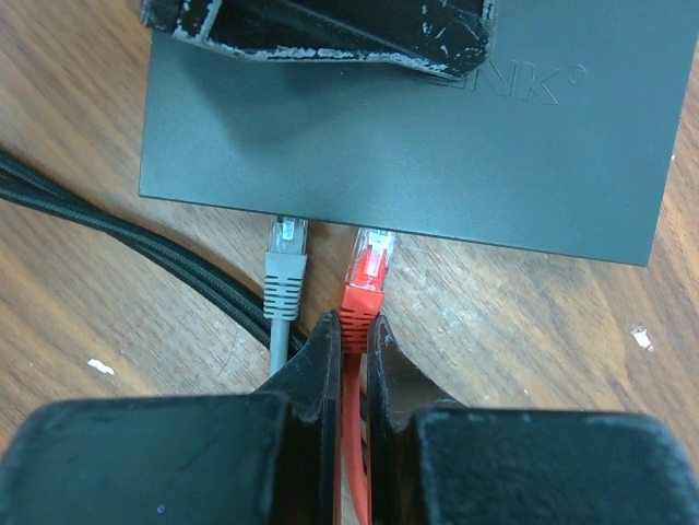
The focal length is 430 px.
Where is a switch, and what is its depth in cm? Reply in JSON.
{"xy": [415, 143], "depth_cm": 12.3}
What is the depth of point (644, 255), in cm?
13.6
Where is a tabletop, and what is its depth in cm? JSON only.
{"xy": [524, 329], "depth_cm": 16.3}
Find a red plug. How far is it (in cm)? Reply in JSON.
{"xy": [366, 287], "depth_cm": 13.7}
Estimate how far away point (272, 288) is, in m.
0.135
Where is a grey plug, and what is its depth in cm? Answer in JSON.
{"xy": [285, 268], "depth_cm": 13.4}
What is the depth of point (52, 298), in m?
0.147
